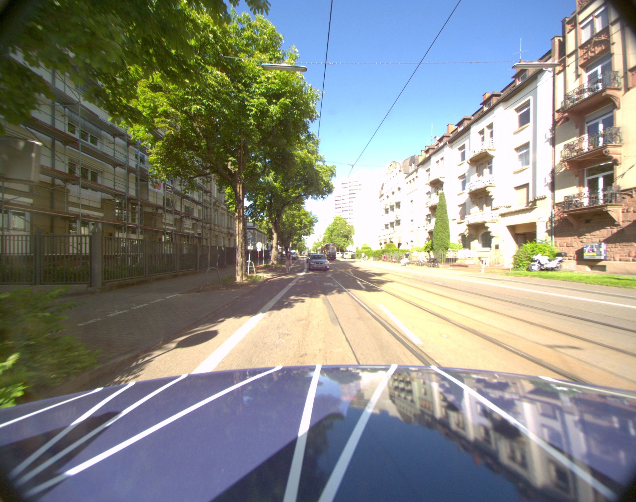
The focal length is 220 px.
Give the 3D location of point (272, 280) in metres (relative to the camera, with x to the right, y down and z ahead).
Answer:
(-2.96, 1.70, 14.20)

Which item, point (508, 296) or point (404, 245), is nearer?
point (508, 296)

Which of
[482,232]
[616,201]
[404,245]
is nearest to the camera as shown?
[616,201]

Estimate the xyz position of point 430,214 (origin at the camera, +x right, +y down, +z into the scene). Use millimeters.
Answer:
(16998, -5905, 34234)

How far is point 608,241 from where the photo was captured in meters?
13.8

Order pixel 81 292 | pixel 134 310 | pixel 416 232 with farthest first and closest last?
pixel 416 232 → pixel 81 292 → pixel 134 310

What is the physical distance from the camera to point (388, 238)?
147ft

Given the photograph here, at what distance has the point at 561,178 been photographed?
16342 millimetres

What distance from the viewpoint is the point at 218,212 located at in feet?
111

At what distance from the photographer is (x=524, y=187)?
63.3ft

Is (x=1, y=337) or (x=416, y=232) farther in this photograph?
(x=416, y=232)

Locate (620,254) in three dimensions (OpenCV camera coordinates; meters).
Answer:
(17.88, 0.04, 13.27)

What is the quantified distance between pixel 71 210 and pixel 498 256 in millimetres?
32320

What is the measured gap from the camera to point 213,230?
31956mm

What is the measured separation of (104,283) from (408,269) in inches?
897

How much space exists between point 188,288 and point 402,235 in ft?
127

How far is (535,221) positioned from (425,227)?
17315 mm

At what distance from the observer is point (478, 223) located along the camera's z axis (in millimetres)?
22325

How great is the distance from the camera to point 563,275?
13257 millimetres

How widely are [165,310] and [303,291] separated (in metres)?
4.86

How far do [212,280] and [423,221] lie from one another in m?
33.0

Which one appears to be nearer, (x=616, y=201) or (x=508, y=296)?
(x=508, y=296)

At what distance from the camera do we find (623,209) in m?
13.1
